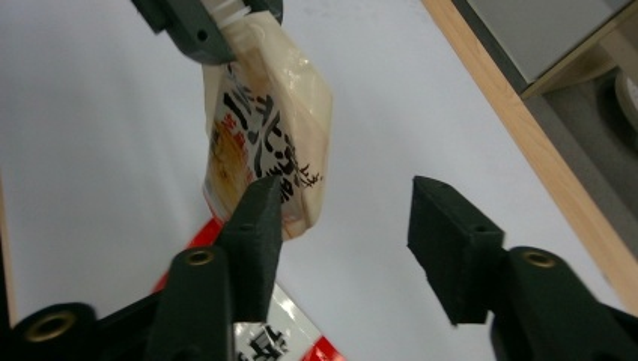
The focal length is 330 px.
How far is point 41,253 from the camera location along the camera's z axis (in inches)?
9.12

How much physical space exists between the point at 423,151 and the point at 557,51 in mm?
1251

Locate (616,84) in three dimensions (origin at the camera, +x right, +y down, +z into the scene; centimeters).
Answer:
(135.4, -43.2, 147.7)

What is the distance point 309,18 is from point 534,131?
0.338 meters

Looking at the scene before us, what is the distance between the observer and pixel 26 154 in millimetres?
256

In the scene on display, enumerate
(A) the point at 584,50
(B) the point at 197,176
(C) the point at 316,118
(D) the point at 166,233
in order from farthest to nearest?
(A) the point at 584,50 > (B) the point at 197,176 > (D) the point at 166,233 > (C) the point at 316,118

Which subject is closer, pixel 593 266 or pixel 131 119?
pixel 131 119

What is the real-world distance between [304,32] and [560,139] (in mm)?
1416

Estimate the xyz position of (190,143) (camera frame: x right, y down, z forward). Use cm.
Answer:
(-11.5, -3.3, 29.4)

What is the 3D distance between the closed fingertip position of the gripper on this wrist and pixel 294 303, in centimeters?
17.6

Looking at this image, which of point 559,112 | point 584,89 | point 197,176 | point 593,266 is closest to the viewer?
point 197,176

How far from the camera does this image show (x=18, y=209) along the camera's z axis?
0.239 meters

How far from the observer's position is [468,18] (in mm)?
1481

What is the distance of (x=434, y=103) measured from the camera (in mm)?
392

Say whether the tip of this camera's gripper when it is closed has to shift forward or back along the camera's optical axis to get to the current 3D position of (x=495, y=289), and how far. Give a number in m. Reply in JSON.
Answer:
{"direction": "back", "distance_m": 0.042}

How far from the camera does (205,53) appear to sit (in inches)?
3.98

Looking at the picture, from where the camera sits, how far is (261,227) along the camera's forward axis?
0.073 meters

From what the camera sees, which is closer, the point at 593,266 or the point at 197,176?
the point at 197,176

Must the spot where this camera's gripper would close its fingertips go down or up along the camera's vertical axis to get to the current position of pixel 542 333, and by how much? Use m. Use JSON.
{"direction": "down", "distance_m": 0.017}

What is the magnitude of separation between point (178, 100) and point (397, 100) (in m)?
0.237

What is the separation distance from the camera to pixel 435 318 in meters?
0.283

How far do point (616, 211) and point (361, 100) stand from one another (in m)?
1.436

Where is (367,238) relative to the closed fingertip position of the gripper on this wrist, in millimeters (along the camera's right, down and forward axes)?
(36, 47, 186)

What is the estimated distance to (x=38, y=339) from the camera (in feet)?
0.168

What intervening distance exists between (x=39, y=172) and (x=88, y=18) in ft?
0.552

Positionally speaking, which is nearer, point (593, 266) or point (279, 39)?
point (279, 39)

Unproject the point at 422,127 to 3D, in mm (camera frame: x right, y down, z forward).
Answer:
(118, -60, 371)
